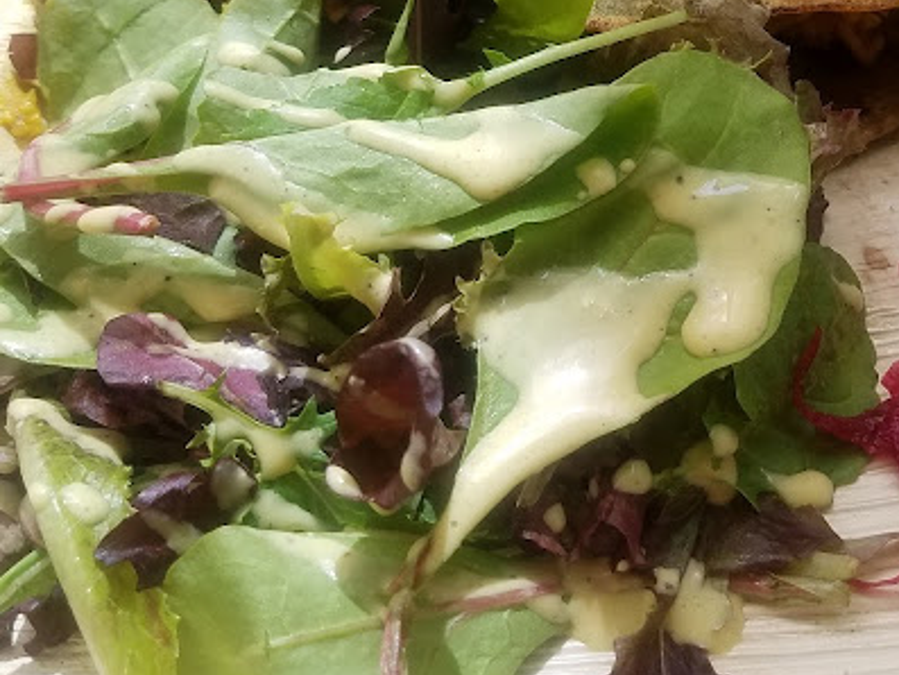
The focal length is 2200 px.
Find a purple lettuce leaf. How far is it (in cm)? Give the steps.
Location: (207, 365)
Edge pixels: (100, 343), (315, 388)
Size in the image = sqrt((315 - 100)^2 + (388 - 343)^2) = 220 px
Actual size: about 3.2 cm
Depth = focal length * actual size / size in the image = 2200 * 3.2 / 220 = 32.0 cm
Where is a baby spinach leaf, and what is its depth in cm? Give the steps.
Location: (413, 168)
Edge pixels: (32, 191), (644, 146)
Size in the image = sqrt((644 - 32)^2 + (191 - 146)^2) = 614 px
Actual size: about 9.2 cm
Depth = focal length * actual size / size in the image = 2200 * 9.2 / 614 = 33.0 cm
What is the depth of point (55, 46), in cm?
36.9
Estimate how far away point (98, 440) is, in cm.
32.2
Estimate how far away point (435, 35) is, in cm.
36.2
